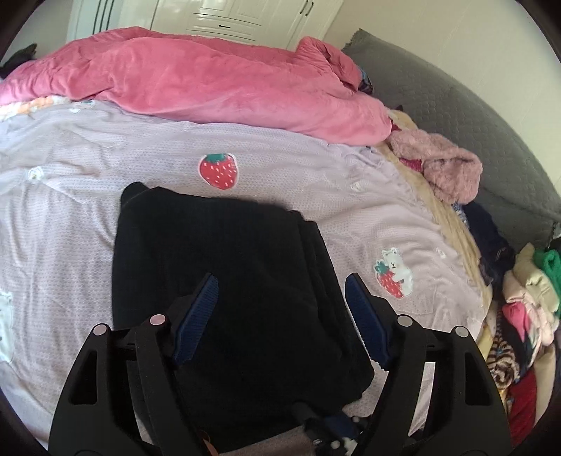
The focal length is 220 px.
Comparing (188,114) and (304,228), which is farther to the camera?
(188,114)

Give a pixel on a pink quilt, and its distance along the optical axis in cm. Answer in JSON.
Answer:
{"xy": [210, 84], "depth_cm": 31.5}

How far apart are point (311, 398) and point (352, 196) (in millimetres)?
346

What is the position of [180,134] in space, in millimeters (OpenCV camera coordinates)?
(-166, -148, 311)

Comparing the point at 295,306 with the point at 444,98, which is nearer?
the point at 295,306

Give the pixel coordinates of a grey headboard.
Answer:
[455, 112]

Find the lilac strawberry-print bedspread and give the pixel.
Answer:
[70,210]

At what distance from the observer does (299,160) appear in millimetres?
385

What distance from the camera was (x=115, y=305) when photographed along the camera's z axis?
0.135 m

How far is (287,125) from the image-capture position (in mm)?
410

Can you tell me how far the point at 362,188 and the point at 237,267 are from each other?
1.119 feet

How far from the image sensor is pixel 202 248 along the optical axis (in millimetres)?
193

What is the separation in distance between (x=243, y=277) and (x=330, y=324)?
0.319 ft

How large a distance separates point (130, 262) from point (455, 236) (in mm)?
846

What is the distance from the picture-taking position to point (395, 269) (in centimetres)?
32.7

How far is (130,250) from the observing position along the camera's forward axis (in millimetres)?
162

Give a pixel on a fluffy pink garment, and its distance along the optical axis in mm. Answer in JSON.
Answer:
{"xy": [445, 168], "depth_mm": 708}

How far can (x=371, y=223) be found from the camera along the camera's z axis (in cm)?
37.1

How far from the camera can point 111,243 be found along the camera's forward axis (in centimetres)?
18.6

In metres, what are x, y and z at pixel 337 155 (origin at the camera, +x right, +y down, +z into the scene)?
(0.136, -0.161, 0.482)

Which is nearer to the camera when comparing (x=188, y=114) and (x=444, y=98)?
(x=188, y=114)

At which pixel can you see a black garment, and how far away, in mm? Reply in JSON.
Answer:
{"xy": [224, 266], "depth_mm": 192}
